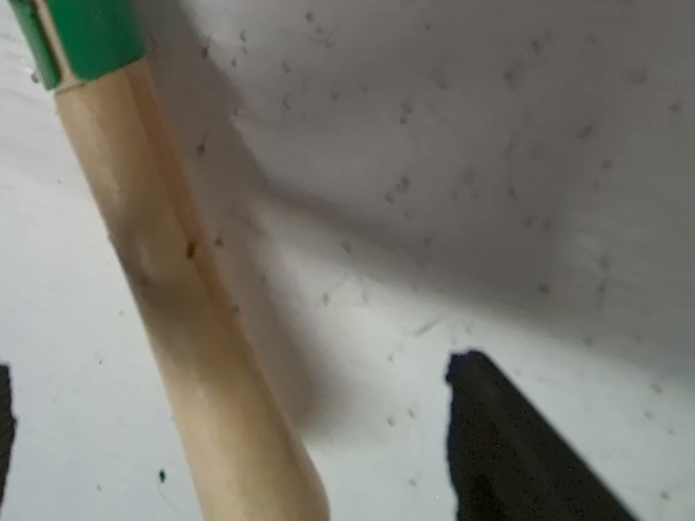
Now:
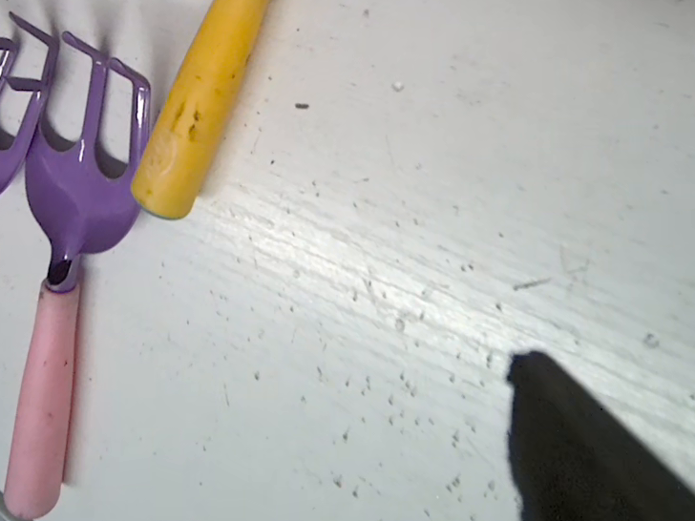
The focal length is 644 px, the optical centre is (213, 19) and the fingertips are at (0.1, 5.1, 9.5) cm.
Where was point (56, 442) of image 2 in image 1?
out of view
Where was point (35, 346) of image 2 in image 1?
out of view
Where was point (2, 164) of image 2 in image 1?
out of view
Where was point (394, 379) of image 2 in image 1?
[295, 23]
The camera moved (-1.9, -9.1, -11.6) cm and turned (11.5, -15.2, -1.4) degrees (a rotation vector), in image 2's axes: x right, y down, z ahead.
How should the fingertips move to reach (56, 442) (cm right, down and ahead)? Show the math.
In image 1: out of view, so can't triangulate
Depth ≈ 28.8 cm
Right of the camera ≈ -7.0 cm
Down from the camera ≈ 17.7 cm
From the fingertips = (right, down, depth) − fingertips = (-7.0, 17.7, 28.8) − (0.1, 5.1, 9.5) = (-7.1, 12.6, 19.3) cm
Between the fingers? no
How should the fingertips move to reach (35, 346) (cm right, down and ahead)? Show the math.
In image 1: out of view, so can't triangulate
Depth ≈ 28.2 cm
Right of the camera ≈ -7.8 cm
Down from the camera ≈ 13.4 cm
From the fingertips = (right, down, depth) − fingertips = (-7.8, 13.4, 28.2) − (0.1, 5.1, 9.5) = (-7.9, 8.3, 18.7) cm
Between the fingers? no
